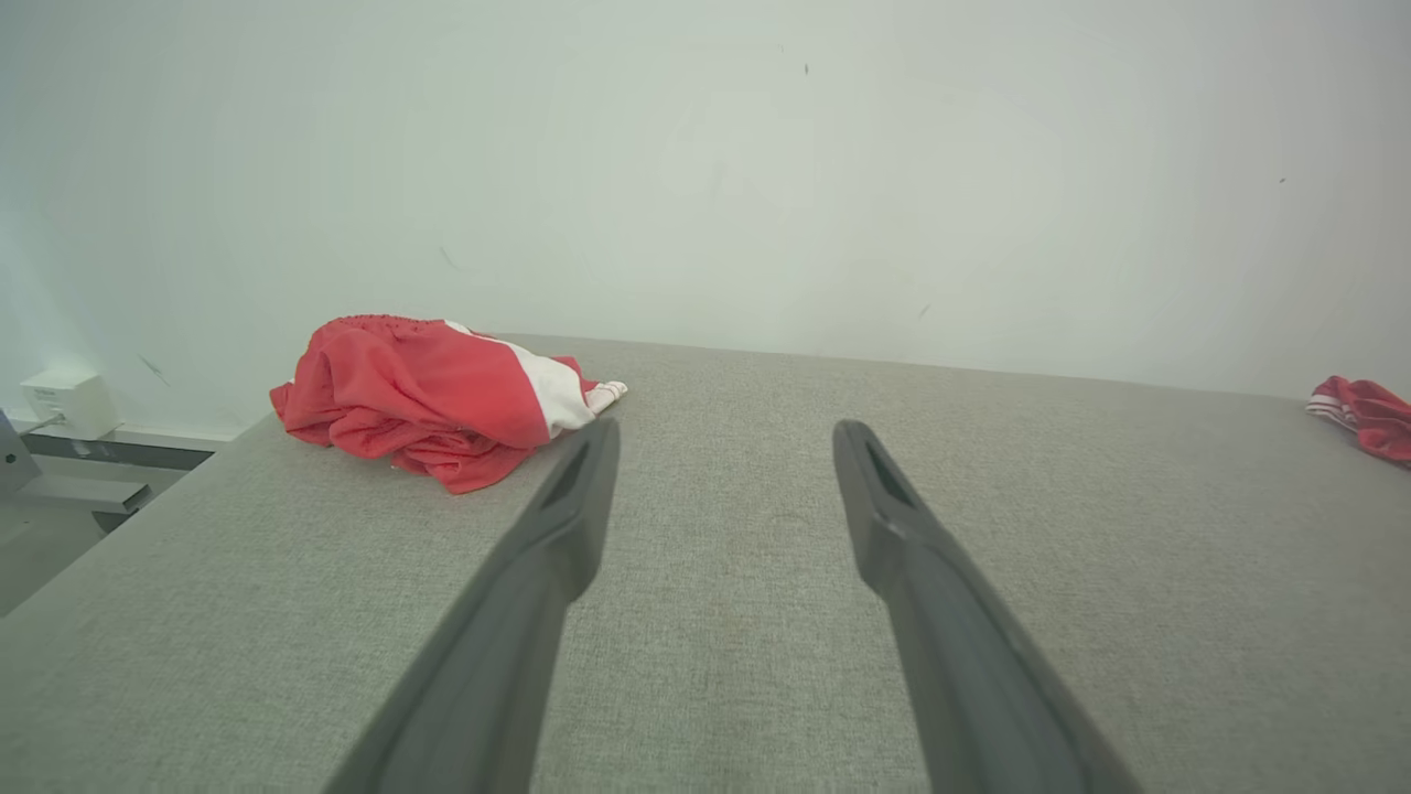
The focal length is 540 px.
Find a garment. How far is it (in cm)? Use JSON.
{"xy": [413, 389], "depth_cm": 27.8}
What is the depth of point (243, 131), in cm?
59.5
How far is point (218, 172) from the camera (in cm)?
61.8
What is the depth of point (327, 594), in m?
0.242
